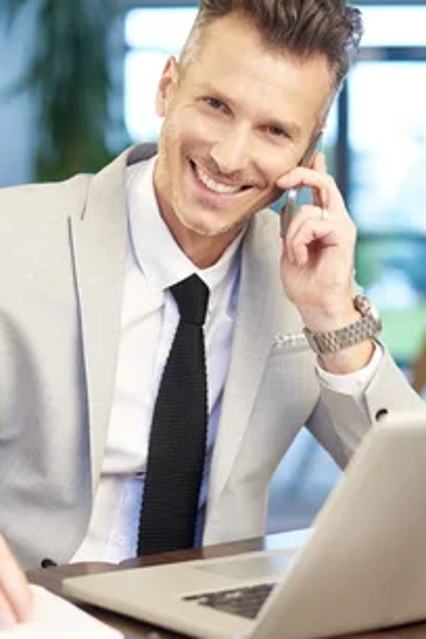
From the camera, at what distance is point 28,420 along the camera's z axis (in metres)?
1.91

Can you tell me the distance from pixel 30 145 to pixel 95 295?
10502 mm

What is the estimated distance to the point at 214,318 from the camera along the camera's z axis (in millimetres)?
2067

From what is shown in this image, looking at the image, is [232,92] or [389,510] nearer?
[389,510]

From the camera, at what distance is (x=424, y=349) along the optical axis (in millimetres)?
7875

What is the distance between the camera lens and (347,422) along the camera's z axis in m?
1.94

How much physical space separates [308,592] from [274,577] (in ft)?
0.98

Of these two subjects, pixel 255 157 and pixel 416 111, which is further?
pixel 416 111

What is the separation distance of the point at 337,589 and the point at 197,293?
2.76 ft

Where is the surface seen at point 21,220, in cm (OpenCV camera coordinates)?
(-24, -13, 195)

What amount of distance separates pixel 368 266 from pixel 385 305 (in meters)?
0.36

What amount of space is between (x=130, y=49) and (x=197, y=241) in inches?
434

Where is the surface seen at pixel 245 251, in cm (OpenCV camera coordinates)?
(4, -9, 210)

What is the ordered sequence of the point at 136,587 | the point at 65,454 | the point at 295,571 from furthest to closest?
the point at 65,454, the point at 136,587, the point at 295,571

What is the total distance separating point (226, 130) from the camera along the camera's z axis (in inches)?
76.8

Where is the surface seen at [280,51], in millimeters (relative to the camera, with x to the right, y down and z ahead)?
(85, -334, 1922)

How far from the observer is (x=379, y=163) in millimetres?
12683

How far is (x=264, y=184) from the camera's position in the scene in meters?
1.98

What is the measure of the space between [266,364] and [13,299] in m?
0.35

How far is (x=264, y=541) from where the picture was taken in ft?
5.86

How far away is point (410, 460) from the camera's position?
1149 millimetres

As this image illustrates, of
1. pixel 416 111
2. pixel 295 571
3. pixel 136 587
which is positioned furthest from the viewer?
pixel 416 111

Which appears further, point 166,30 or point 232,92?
point 166,30
